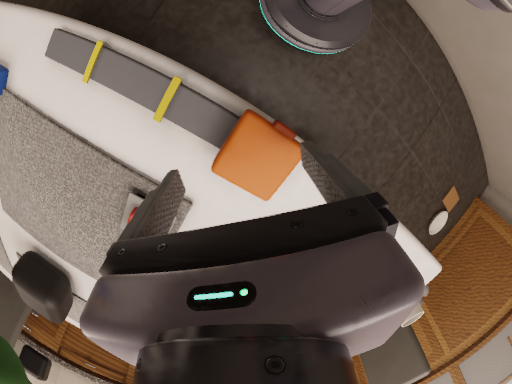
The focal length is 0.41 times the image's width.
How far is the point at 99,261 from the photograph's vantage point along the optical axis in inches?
13.01

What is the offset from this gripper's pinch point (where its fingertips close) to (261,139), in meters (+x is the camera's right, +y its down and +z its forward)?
(0.020, -0.029, 0.017)

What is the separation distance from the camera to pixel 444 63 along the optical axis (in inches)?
30.00

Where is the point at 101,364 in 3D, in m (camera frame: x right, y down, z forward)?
(-1.384, 1.545, 1.038)

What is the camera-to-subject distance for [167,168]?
259mm

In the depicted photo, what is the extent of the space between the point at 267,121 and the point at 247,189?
7.6 cm

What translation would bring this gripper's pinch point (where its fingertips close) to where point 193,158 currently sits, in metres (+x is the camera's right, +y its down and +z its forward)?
(-0.065, -0.020, 0.071)

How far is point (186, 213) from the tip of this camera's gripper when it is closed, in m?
0.141

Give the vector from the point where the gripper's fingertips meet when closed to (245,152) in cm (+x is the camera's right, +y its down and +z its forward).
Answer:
(0.4, -1.7, 2.3)

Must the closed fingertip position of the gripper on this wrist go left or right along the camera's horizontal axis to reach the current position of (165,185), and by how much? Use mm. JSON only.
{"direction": "left", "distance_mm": 56}

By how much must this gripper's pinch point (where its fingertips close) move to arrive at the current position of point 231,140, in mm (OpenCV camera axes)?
(-10, -28, 16)

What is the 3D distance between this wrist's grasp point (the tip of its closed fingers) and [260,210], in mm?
128

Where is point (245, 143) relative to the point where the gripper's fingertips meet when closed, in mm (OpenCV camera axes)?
(4, -25, 18)

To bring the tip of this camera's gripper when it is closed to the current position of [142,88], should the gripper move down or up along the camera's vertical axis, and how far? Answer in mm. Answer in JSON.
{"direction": "up", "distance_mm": 95}

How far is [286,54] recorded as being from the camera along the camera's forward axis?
0.796 meters

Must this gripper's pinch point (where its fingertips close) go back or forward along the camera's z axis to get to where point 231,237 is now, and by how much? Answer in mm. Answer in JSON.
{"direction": "back", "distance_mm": 114}

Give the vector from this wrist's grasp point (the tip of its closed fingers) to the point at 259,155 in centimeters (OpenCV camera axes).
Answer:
(1.8, -1.5, 2.5)

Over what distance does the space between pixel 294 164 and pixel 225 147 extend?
0.074m

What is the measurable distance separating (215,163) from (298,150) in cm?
8.6

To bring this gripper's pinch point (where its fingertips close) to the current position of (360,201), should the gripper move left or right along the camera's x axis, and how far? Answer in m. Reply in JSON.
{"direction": "right", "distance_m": 0.054}
